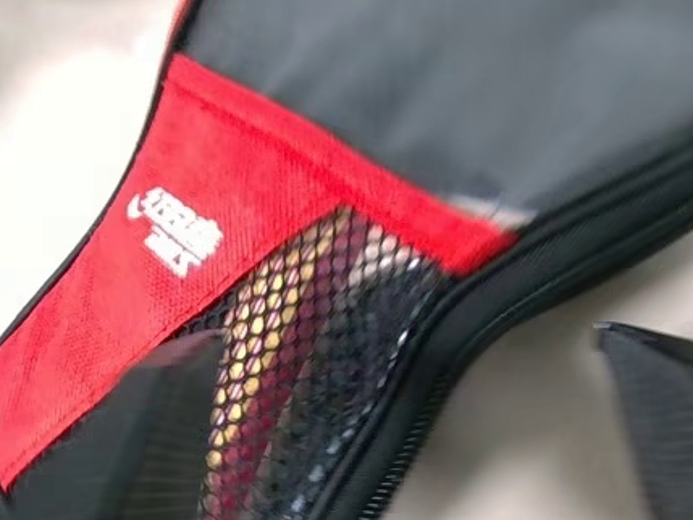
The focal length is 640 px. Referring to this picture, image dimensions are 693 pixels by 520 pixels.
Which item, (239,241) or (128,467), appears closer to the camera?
(128,467)

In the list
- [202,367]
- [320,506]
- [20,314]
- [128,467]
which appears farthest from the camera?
[20,314]

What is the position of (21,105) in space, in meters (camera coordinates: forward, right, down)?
(0.279, -0.142, -0.067)

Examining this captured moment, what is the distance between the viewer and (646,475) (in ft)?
0.298

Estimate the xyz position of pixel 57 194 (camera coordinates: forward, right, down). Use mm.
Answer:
(248, -112, -25)

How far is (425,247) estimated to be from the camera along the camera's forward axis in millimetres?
132

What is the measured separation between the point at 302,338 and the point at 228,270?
2.9cm

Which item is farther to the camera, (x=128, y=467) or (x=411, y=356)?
(x=411, y=356)

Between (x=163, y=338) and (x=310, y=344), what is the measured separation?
0.140ft

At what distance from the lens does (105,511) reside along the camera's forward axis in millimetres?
60

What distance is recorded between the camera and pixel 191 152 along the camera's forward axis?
17.8cm

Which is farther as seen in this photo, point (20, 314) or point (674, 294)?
point (20, 314)

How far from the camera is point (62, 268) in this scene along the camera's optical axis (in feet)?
0.625

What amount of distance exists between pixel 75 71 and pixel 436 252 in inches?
8.17

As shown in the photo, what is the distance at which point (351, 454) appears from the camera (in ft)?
0.421

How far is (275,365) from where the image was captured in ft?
0.468

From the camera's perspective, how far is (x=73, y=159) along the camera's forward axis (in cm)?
25.2

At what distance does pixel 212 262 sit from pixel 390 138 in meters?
0.054

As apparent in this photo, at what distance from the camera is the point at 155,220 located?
175 mm

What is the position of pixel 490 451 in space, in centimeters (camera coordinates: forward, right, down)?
(13.5, 3.1, 4.1)

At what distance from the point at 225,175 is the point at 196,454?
97mm

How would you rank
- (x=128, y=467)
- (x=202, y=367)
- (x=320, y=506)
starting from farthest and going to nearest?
(x=320, y=506) > (x=202, y=367) > (x=128, y=467)
